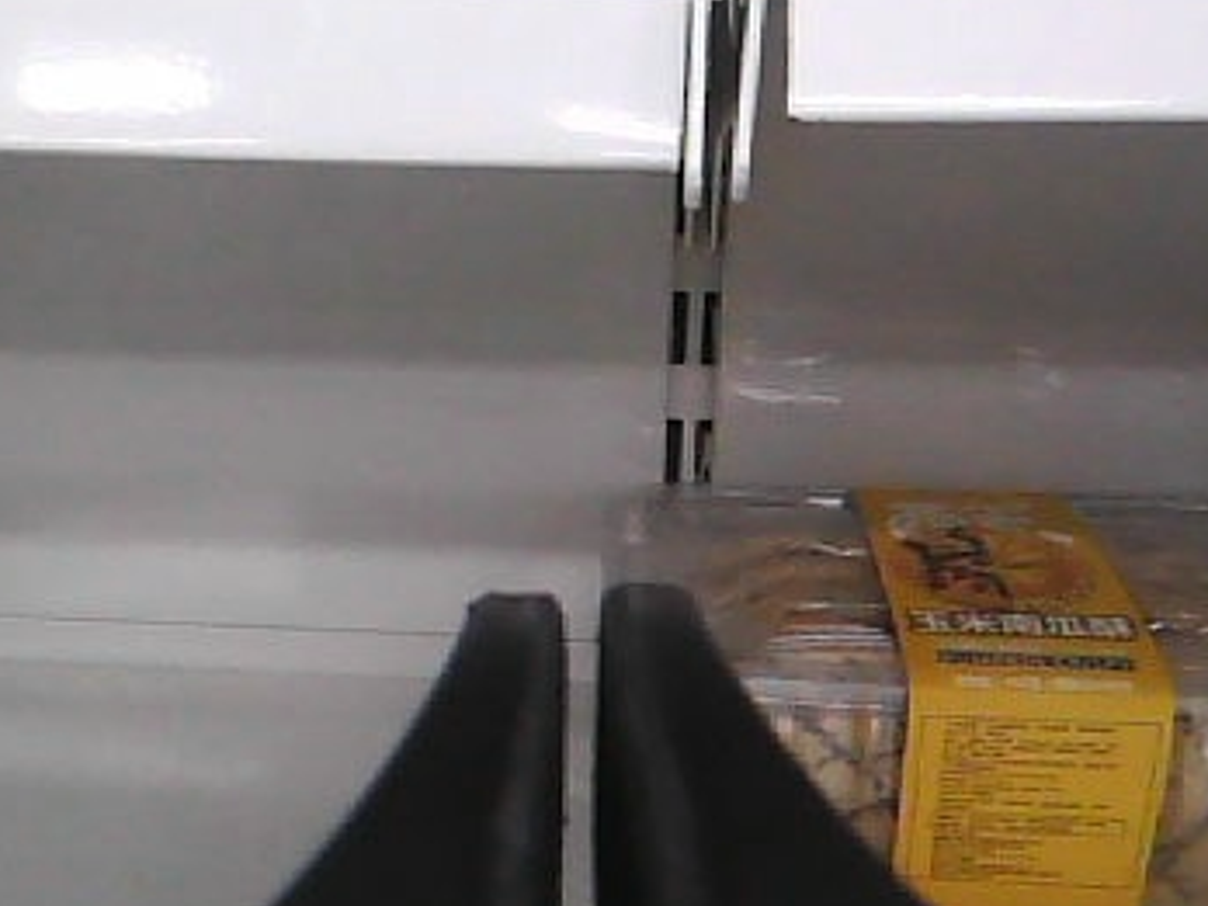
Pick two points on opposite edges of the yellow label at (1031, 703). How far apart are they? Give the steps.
Real size ≈ 7.0 cm
Edge pixels: (906, 717), (1172, 689)
Size in the image = √((1172 − 906)² + (717 − 689)²) = 267 px
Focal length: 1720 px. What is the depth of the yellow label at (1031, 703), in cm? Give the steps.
Depth = focal length × real size ÷ size in the image = 1720 × 7.0 ÷ 267 = 45.1 cm
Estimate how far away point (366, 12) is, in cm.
25.6
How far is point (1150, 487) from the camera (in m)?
0.61
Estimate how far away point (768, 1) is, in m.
0.25
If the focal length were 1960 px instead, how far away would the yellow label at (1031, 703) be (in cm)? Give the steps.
Depth = focal length × real size ÷ size in the image = 1960 × 7.0 ÷ 267 = 51.4 cm
